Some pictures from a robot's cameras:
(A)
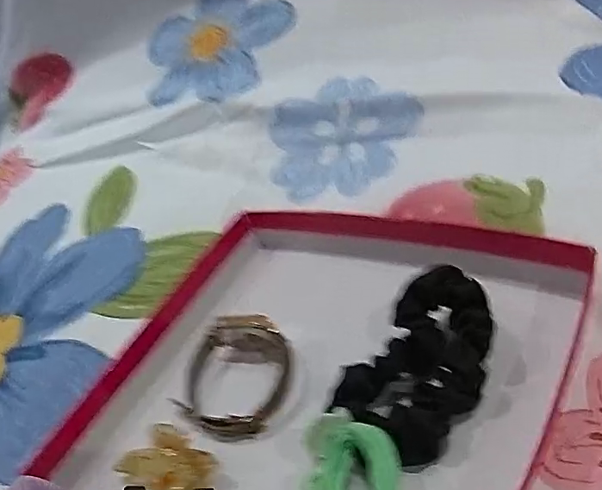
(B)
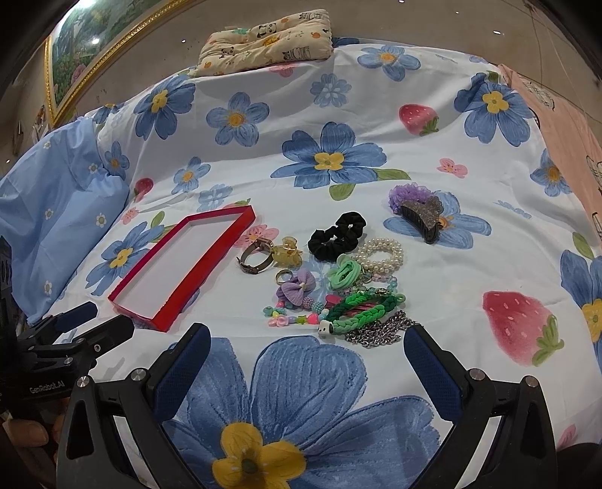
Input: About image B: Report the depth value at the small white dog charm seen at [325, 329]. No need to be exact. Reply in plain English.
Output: Its depth is about 206 mm.
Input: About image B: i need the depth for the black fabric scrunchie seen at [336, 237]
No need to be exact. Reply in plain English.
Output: It's about 323 mm away.
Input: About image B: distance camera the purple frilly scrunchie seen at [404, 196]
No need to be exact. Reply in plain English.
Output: Roughly 352 mm.
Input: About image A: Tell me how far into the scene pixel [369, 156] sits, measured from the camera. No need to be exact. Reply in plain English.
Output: Estimated at 341 mm.
